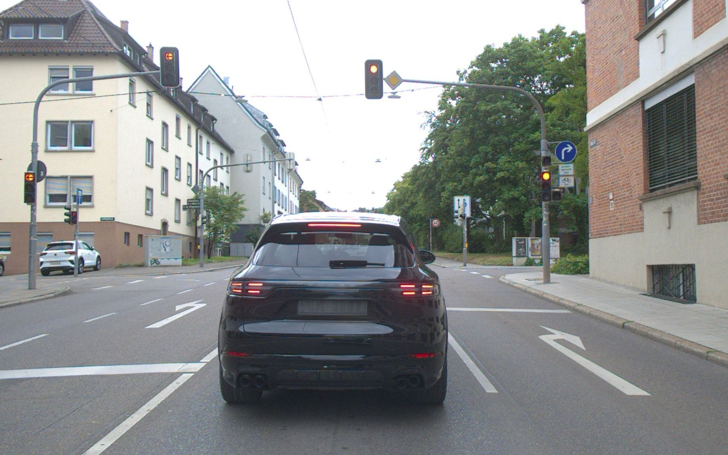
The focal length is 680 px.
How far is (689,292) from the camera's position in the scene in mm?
14087

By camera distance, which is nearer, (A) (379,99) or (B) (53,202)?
(A) (379,99)

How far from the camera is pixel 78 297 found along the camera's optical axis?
1821cm

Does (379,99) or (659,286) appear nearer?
(659,286)

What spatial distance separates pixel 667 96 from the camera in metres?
14.9

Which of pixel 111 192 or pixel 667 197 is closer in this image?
pixel 667 197

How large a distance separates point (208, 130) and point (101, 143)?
1999 cm

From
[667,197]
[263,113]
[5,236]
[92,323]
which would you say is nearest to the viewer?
[92,323]

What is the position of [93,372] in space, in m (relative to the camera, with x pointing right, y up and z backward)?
(-2.99, -1.53, -7.63)

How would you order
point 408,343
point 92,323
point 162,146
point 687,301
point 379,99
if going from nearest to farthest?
point 408,343
point 92,323
point 687,301
point 379,99
point 162,146

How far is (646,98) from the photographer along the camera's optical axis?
621 inches

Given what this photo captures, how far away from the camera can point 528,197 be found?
41.8 metres

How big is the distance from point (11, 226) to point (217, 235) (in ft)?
58.5

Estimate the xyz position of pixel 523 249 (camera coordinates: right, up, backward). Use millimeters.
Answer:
(8618, -1105, -36468)

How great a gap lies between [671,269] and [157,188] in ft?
117

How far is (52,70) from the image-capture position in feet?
124

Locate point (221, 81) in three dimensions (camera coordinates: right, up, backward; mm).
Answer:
(-14393, 13993, -69052)

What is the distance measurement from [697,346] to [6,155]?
37.4 metres

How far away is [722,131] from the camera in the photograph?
40.9 ft

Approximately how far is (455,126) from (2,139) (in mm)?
30944

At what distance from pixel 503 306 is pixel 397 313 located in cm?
951

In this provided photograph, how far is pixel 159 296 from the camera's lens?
17.8 meters

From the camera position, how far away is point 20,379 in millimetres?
7469
